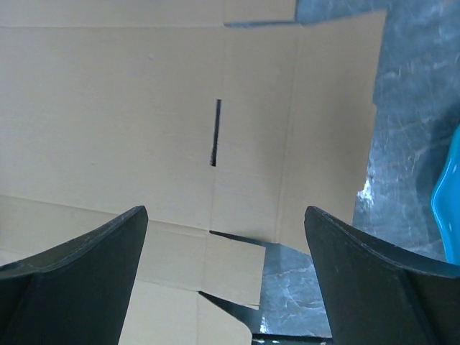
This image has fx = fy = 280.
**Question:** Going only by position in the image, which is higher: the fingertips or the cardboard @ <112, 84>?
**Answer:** The cardboard @ <112, 84>.

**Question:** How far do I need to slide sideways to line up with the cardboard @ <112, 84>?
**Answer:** Left by 0.114 m.

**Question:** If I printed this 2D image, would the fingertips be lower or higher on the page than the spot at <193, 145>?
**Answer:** Lower.

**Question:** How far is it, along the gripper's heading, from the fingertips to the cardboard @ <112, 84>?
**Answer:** 0.170 m.

